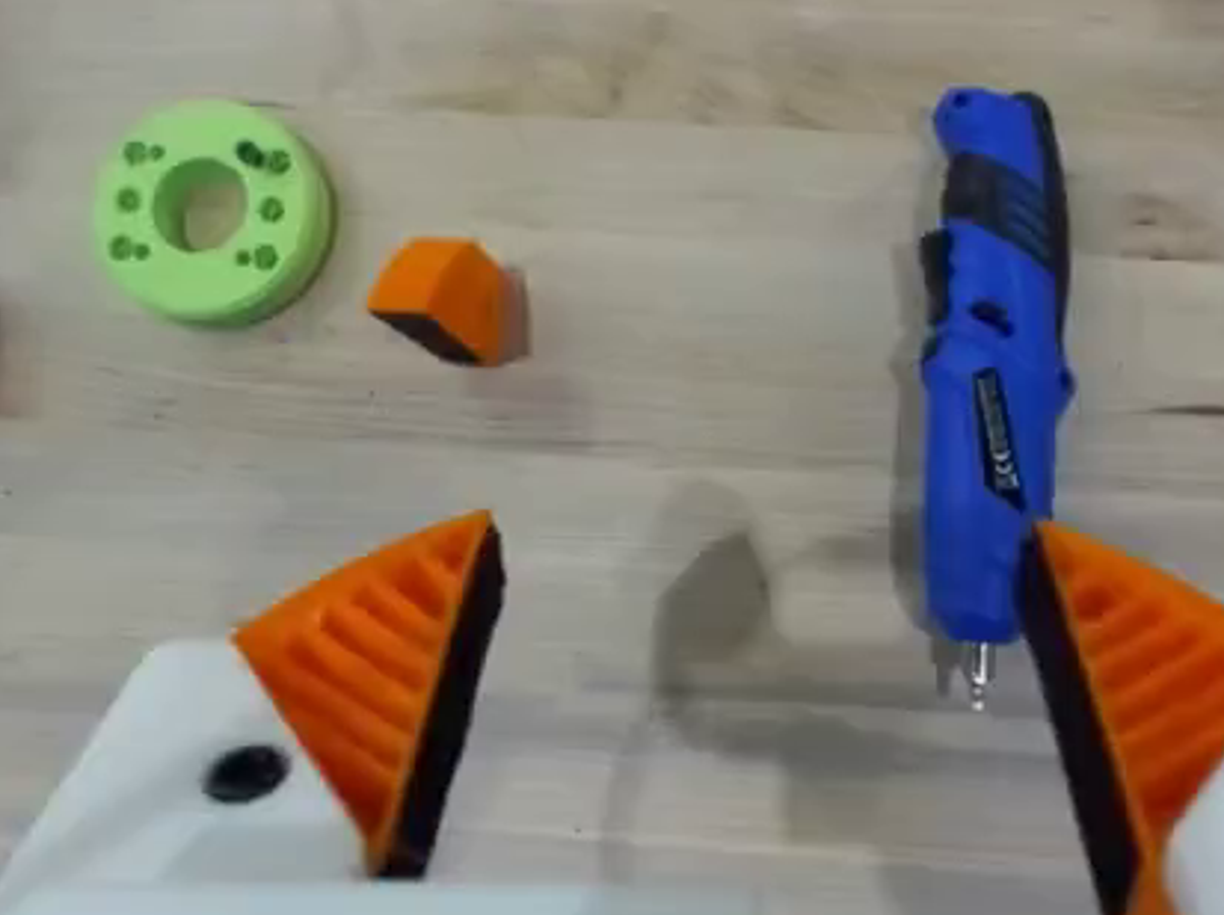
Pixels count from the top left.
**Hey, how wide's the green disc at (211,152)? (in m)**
approx. 0.090 m

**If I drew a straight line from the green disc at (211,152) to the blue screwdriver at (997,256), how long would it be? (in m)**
approx. 0.303 m

